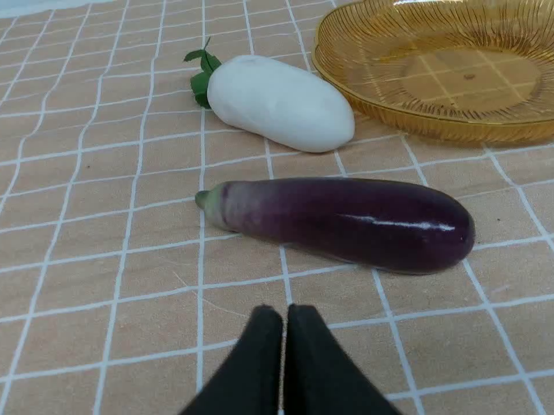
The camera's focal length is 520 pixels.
For my depth test, please say which of the spot at pixel (324, 53) and the spot at pixel (333, 238) is the farther object.
The spot at pixel (324, 53)
Depth of the spot at pixel (282, 296) from the viewer? No need to be exact.
Around 28 centimetres
21 centimetres: is the spot at pixel (449, 159) farther than that from the camera? Reply YES or NO.
YES
